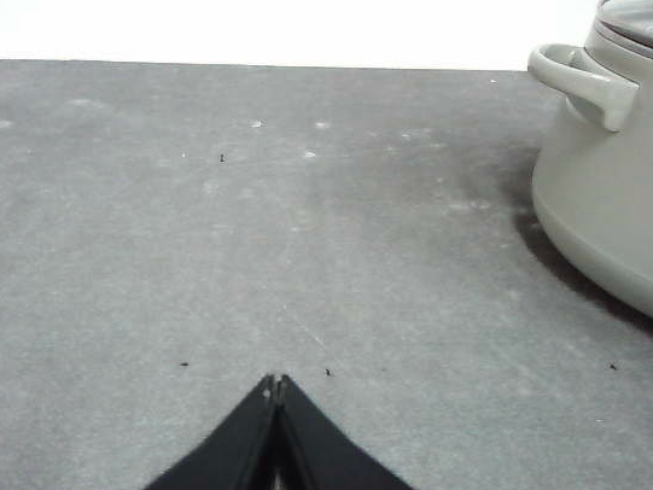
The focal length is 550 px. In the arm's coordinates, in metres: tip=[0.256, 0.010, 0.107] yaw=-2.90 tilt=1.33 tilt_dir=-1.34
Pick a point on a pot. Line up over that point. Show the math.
Pot: at (599, 174)
Spot straight below the gripper: below the image
Gap right in the image ≈ 0.176 m
Gap up in the image ≈ 0.185 m
Image right, in the arm's axes = (cos(yaw), sin(yaw)) = (cos(-2.90), sin(-2.90)) = (-0.971, -0.239)
Image up, in the arm's axes = (-sin(yaw), cos(yaw)) = (0.239, -0.971)
Move = gap right × image right + gap up × image up = 0.176 × (-0.971, -0.239) + 0.185 × (0.239, -0.971) = (-0.127, -0.222) m
Target = tip + move = (0.256, 0.010) + (-0.127, -0.222) = (0.129, -0.212) m
Length of the move = √((-0.127)² + (-0.222)²) = 0.256 m
Already lined up (within 0.02 m)? 0.256 ≥ 0.02, so no
